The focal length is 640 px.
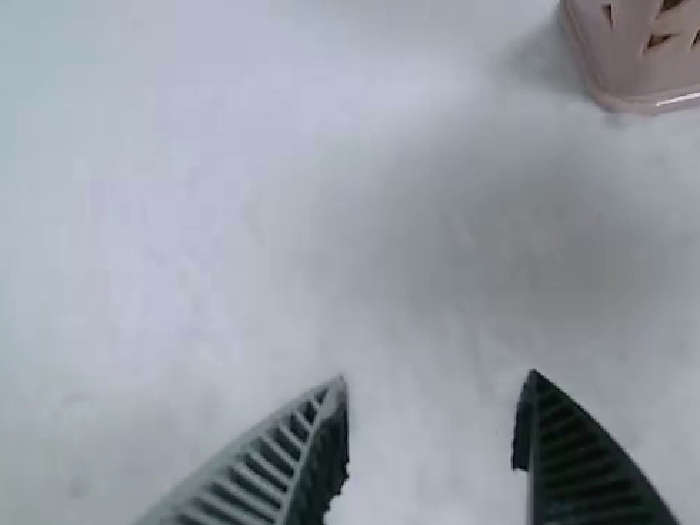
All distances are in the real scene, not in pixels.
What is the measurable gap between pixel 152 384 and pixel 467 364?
4.23 inches

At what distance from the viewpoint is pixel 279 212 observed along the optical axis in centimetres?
24.5

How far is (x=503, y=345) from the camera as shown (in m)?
0.21

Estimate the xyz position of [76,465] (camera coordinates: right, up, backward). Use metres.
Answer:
(-0.089, -0.066, -0.216)

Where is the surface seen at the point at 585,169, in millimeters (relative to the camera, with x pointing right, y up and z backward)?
(86, 34, -231)

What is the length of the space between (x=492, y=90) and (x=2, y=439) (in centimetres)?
21.7

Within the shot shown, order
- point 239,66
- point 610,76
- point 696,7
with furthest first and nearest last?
1. point 239,66
2. point 610,76
3. point 696,7

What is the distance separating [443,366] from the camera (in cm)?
21.0

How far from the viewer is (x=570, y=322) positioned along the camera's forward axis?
209 mm

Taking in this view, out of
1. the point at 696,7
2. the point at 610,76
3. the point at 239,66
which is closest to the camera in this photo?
the point at 696,7

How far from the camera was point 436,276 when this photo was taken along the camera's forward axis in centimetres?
22.3

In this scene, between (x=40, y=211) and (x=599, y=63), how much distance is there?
225 mm

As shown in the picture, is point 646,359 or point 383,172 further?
point 383,172

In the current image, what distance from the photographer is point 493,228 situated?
8.96 inches

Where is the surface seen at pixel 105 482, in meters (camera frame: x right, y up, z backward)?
(-0.079, -0.071, -0.212)

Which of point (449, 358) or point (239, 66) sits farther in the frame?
point (239, 66)

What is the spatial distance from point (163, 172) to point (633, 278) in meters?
0.18

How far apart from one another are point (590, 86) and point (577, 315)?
9.4cm

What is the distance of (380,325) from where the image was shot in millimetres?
219

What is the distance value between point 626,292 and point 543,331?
0.03 m

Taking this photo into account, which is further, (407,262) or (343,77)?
(343,77)

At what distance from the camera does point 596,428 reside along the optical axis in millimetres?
106

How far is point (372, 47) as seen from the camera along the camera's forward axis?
27.2 cm
